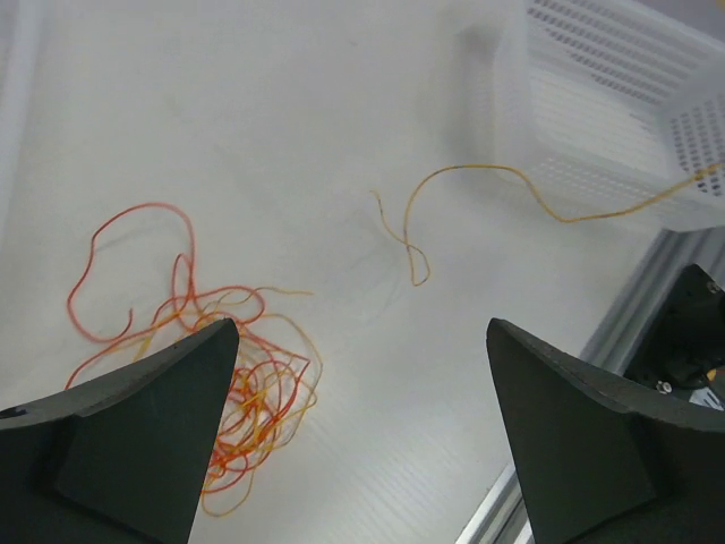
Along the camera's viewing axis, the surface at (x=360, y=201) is 427mm out.
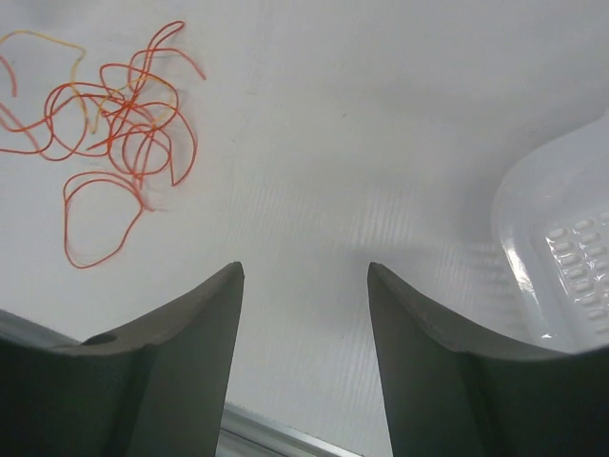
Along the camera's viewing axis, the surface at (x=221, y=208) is 335mm out.
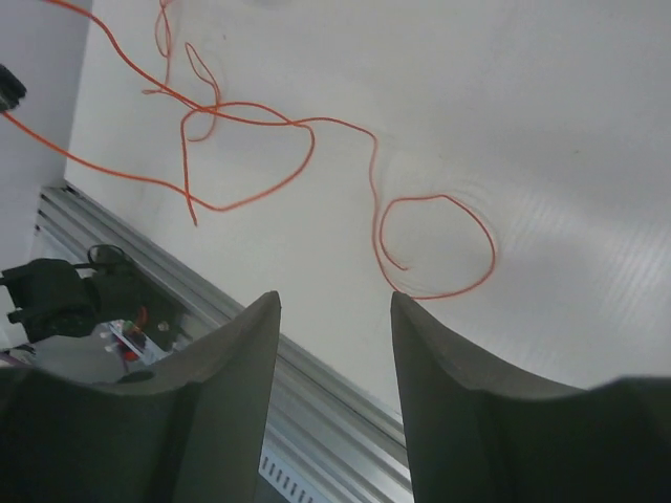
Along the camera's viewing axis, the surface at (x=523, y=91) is 316mm out.
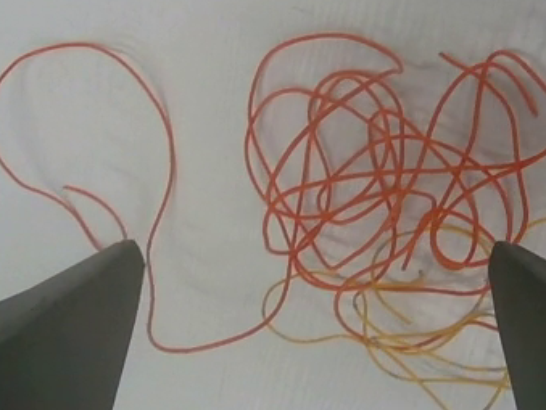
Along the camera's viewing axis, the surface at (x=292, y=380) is 316mm out.
